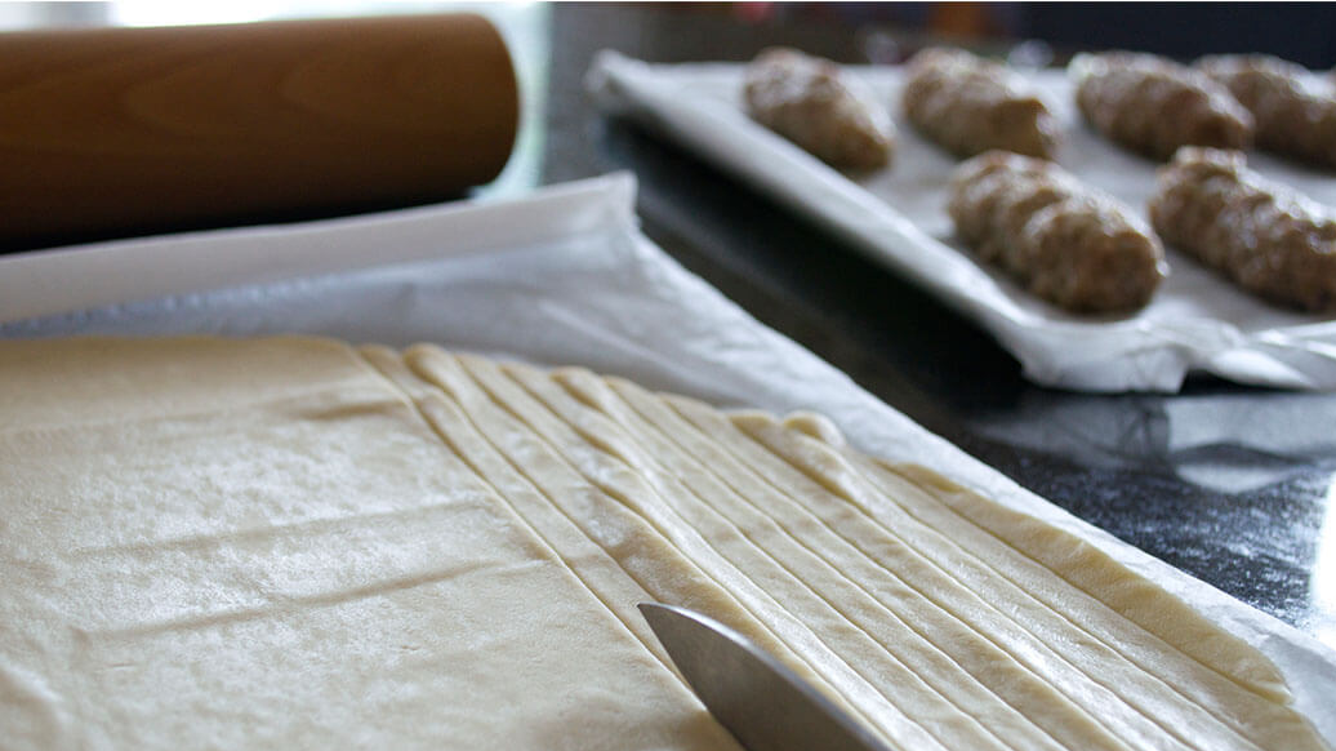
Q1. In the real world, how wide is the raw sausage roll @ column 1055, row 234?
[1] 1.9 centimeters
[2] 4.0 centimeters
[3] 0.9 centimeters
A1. [2]

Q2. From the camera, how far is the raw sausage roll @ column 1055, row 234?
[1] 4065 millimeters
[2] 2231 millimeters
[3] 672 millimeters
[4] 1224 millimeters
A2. [3]

